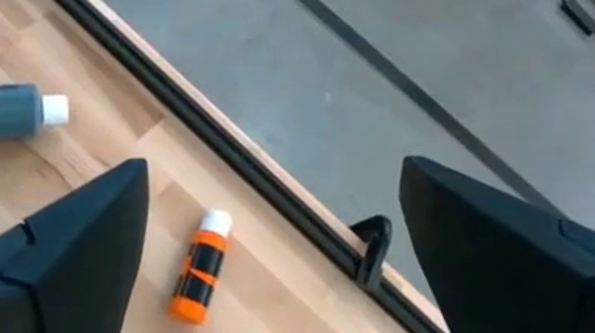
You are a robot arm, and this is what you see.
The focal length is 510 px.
Which direction along each gripper axis, and how far, to get the fingertips on the orange bottle @ [204, 257]?
Left by 4.2 centimetres, down by 24.0 centimetres and forward by 27.8 centimetres

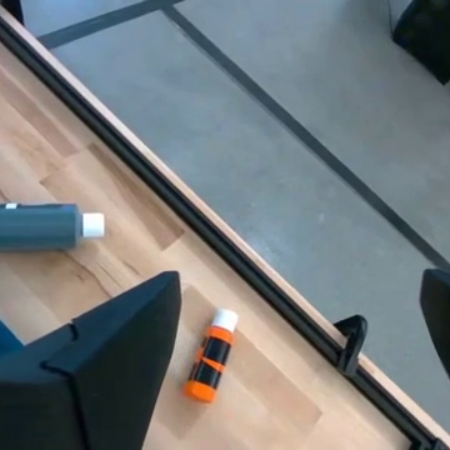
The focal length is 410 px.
Which direction along each gripper axis, and how far, to get the fingertips on the small orange bottle?
Left by 7.2 centimetres, down by 22.8 centimetres and forward by 27.8 centimetres

